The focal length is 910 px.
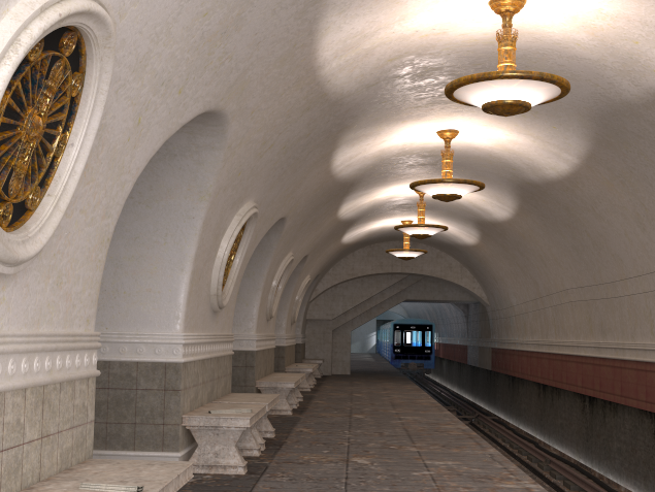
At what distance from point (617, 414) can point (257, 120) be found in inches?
365

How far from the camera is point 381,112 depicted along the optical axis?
1063 centimetres

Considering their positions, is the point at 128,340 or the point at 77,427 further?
the point at 128,340

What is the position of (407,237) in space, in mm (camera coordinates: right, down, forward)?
(1921, -195, 21884)

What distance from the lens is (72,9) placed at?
11.5 ft

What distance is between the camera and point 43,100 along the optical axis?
3.79m

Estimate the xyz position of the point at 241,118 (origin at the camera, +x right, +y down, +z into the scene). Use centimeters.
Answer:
(-68, -101, 726)

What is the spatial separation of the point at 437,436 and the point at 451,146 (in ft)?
14.2

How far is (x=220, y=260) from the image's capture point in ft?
30.1

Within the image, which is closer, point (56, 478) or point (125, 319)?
point (56, 478)

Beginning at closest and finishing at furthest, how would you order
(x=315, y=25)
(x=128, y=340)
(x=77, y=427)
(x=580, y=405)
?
(x=77, y=427) → (x=315, y=25) → (x=128, y=340) → (x=580, y=405)

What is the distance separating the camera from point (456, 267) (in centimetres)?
2656

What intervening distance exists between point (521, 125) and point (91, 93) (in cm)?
813

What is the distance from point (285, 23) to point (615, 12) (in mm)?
2898

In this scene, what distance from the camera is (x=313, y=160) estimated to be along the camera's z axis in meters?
11.1

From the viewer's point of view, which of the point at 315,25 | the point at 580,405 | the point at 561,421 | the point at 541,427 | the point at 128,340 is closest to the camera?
the point at 315,25

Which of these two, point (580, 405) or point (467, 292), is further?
point (467, 292)

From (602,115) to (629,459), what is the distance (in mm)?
6230

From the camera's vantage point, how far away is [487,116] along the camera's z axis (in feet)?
37.4

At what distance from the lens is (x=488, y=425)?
22.9 m

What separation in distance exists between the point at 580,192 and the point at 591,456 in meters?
5.49

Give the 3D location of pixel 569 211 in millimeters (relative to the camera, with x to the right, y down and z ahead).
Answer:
(3698, -518, 14003)

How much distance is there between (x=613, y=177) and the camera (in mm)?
11401
